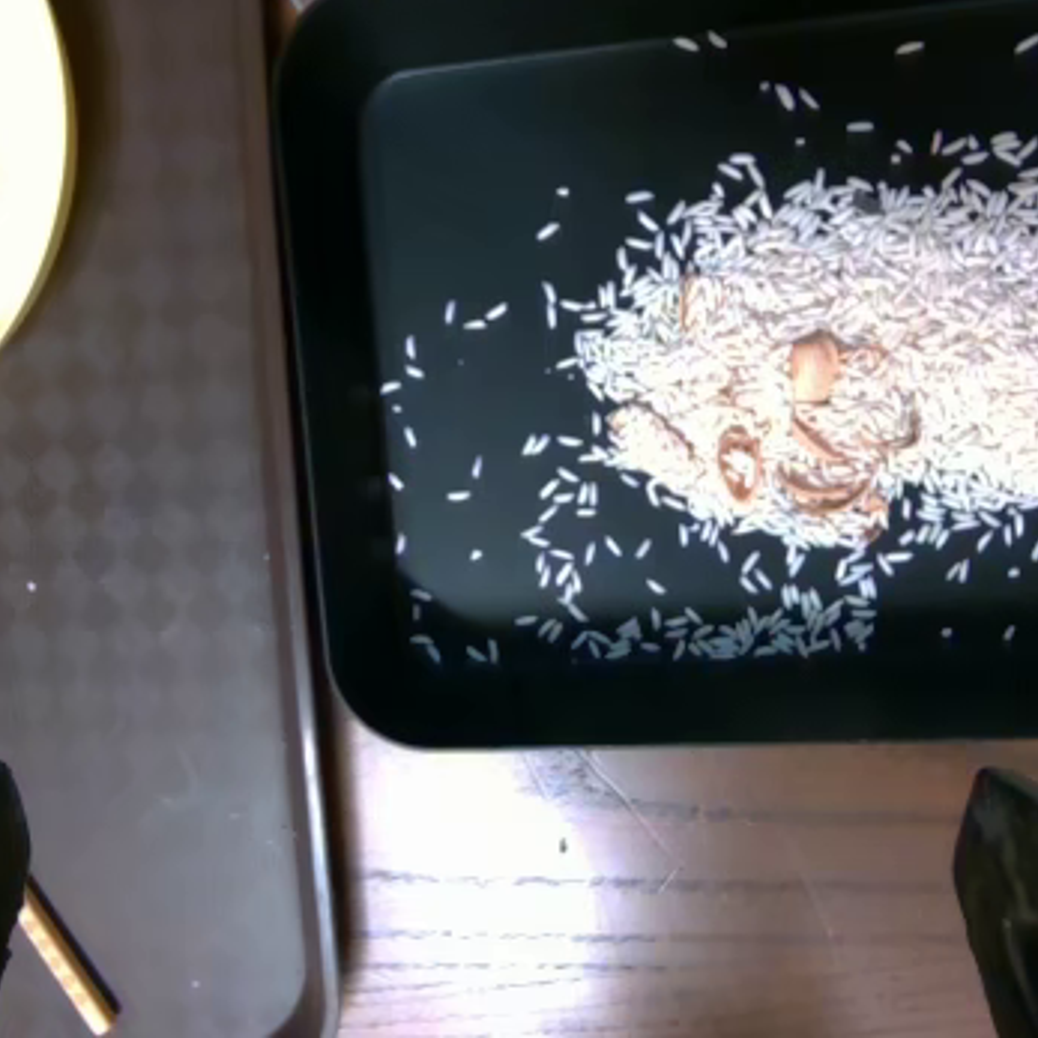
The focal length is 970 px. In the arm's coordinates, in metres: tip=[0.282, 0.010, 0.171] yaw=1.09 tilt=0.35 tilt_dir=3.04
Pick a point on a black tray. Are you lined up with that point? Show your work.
Black tray: at (483, 85)
Going straight down, the gripper lands at: (568, 552)
Offset right in the image ≈ -0.025 m
Offset up in the image ≈ 0.127 m
Image right, in the arm's axes = (cos(yaw), sin(yaw)) = (cos(1.09), sin(1.09)) = (0.462, 0.887)
Image up, in the arm's axes = (-sin(yaw), cos(yaw)) = (-0.887, 0.462)
Move = offset right · image right + offset up · image up = -0.025 · (0.462, 0.887) + 0.127 · (-0.887, 0.462) = (-0.124, 0.036) m
Target = tip + move = (0.282, 0.010) + (-0.124, 0.036) = (0.158, 0.046) m
Length of the move = √((-0.124)² + 0.036²) = 0.129 m
Lined up (within 0.02 m)? 0.129 ≥ 0.02, so no
